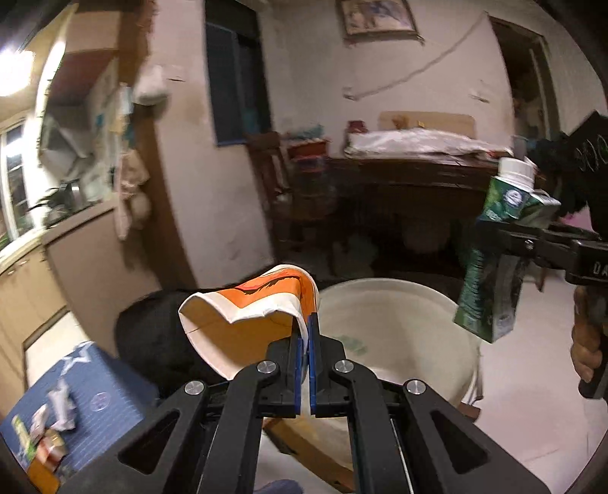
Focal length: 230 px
In this image, the depth of the surface at (187, 176) is roughly 0.913 m.
In this image, the depth of the crushed paper cup at pixel (247, 315) is roughly 0.104 m.
In this image, the depth of the white bucket at pixel (399, 304) is roughly 0.358 m.
In this image, the depth of the surface at (413, 291) is roughly 0.336 m.
